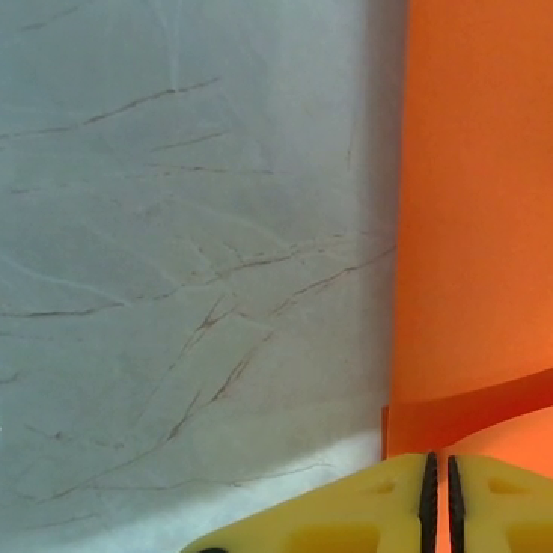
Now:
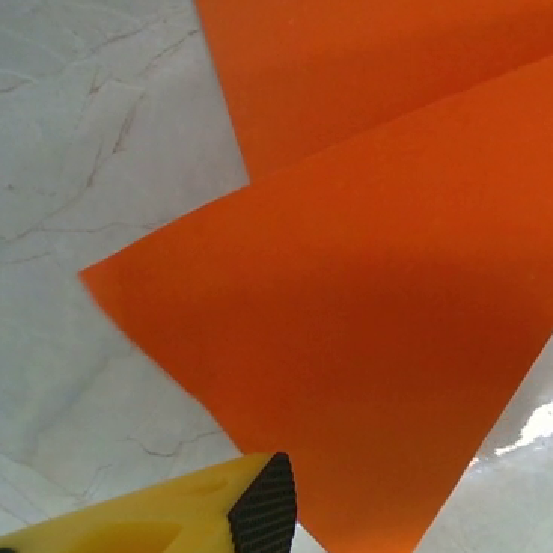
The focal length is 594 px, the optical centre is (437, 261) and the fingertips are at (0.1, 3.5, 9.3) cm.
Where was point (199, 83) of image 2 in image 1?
[340, 328]
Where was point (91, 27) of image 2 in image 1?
[223, 245]
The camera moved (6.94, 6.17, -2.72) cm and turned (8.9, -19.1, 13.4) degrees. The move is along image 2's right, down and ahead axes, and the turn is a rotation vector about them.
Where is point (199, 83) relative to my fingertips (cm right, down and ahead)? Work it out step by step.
In image 1: (340, 328)
Lens distortion: small
Corrected for the turn = (340, 328) rotated by (-8.9, 19.1, -13.4) degrees = (569, 423)
Shift in x = 569 − 199 = 370 px
Pixels from centre = 569 − 437 = 132 px
Depth = (focal length × move right − pixels from centre × move ahead) ÷ shift = (594 × 6.94 − 132 × (-2.72)) ÷ 370 = (4122.36 − (-359.04)) ÷ 370 = 4481.4 ÷ 370 = 12.1 cm
Right of the camera = (x − centre x) × depth ÷ focal length = (199 − 437) × 12.1 ÷ 594 = -4.8 cm
Down from the camera = (y − centre y) × depth ÷ focal length = (83 − 261) × 12.1 ÷ 594 = -3.6 cm
From the fingertips = (right, down, depth) − fingertips = (-4.8, -3.6, 12.1) − (0.1, 3.5, 9.3) = (-4.9, -7.1, 2.8) cm
Between the fingers? no
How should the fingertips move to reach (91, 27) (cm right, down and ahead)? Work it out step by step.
In image 1: (223, 245)
Lens distortion: small
Corrected for the turn = (223, 245) rotated by (-8.9, 19.1, -13.4) degrees = (440, 361)
Shift in x = 440 − 91 = 349 px
Pixels from centre = 440 − 437 = 3 px
Depth = (focal length × move right − pixels from centre × move ahead) ÷ shift = (594 × 6.94 − 3 × (-2.72)) ÷ 349 = (4122.36 − (-8.16)) ÷ 349 = 4130.52 ÷ 349 = 11.8 cm
Right of the camera = (x − centre x) × depth ÷ focal length = (91 − 437) × 11.8 ÷ 594 = -6.9 cm
Down from the camera = (y − centre y) × depth ÷ focal length = (27 − 261) × 11.8 ÷ 594 = -4.6 cm
From the fingertips = (right, down, depth) − fingertips = (-6.9, -4.6, 11.8) − (0.1, 3.5, 9.3) = (-7.0, -8.1, 2.5) cm
Between the fingers? no
